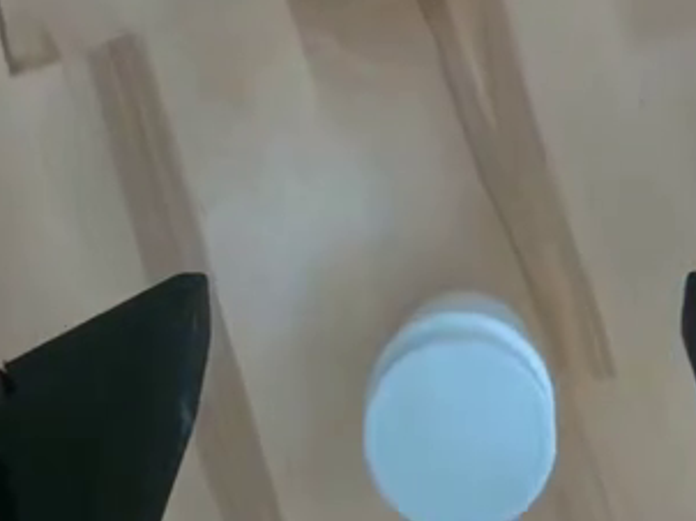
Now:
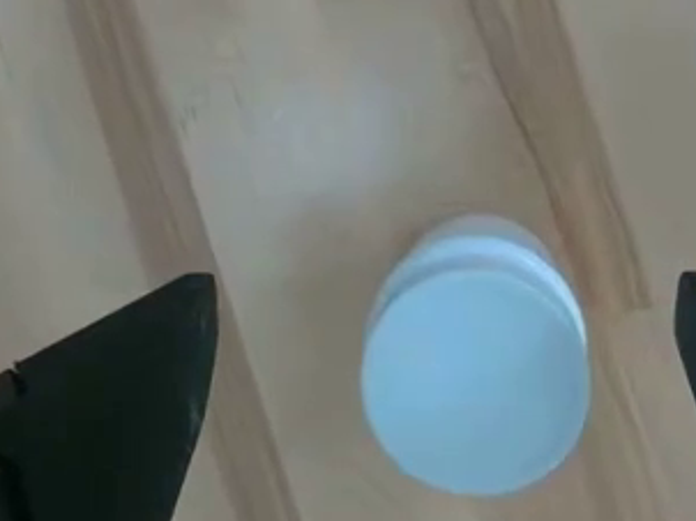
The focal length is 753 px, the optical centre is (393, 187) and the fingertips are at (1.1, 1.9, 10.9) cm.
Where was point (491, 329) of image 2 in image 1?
[475, 390]
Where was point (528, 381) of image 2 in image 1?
[505, 435]
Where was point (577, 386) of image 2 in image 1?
[546, 441]
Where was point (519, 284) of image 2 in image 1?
[498, 353]
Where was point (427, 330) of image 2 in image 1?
[421, 390]
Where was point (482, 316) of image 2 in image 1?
[467, 380]
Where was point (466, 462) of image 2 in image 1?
[452, 506]
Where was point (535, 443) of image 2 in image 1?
[510, 490]
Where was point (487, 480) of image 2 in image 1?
out of view
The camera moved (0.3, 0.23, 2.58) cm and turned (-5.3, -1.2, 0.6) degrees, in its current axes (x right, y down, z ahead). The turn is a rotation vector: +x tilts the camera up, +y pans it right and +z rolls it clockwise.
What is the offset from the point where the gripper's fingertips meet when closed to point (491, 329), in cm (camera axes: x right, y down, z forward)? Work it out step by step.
Same point in image 1: (475, 390)
Lens distortion: small, but the point shifts too little to triangulate reliably
Estimated depth: about 11.4 cm
Right of the camera = (x - centre x) * depth / focal length = (491 - 393) * 11.4 / 753 = 1.5 cm
Down from the camera = (y - centre y) * depth / focal length = (329 - 187) * 11.4 / 753 = 2.1 cm
Offset = (right, down, depth) - fingertips = (1.5, 2.1, 11.4) - (1.1, 1.9, 10.9) = (0.4, 0.2, 0.5) cm
Between the fingers? yes
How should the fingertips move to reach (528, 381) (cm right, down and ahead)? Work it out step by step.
Same point in image 1: (505, 435)
Lens distortion: small
Corrected for the turn = (505, 435) rotated by (5.3, 1.2, -0.6) degrees = (520, 359)
Disparity in y = 359 - 381 = -22 px
Pixels from centre = 359 - 187 = 172 px
Depth = (focal length * move down - pixels from centre * move ahead) / disparity = (753 * 0.23 - 172 * 2.58) / (-22) = (173.19 - 443.76) / (-22) = -270.57 / (-22) = 12.3 cm
Right of the camera = (x - centre x) * depth / focal length = (528 - 393) * 12.3 / 753 = 2.2 cm
Down from the camera = (y - centre y) * depth / focal length = (381 - 187) * 12.3 / 753 = 3.2 cm
Offset = (right, down, depth) - fingertips = (2.2, 3.2, 12.3) - (1.1, 1.9, 10.9) = (1.1, 1.3, 1.4) cm
Between the fingers? maybe
